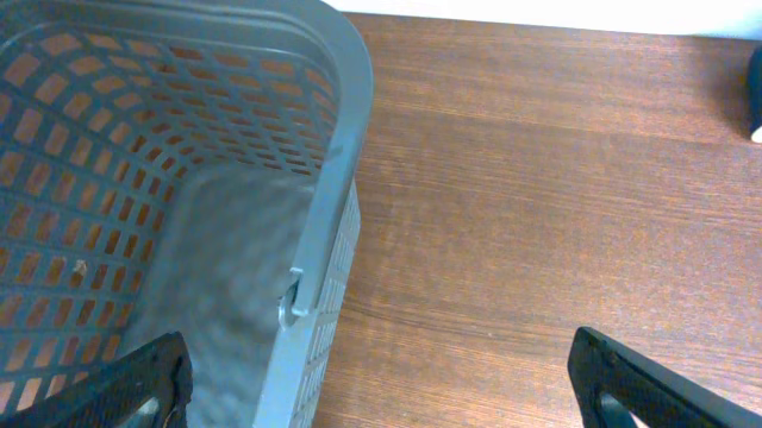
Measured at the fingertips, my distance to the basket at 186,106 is 34.4 cm.
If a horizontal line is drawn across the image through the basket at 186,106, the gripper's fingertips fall below it.
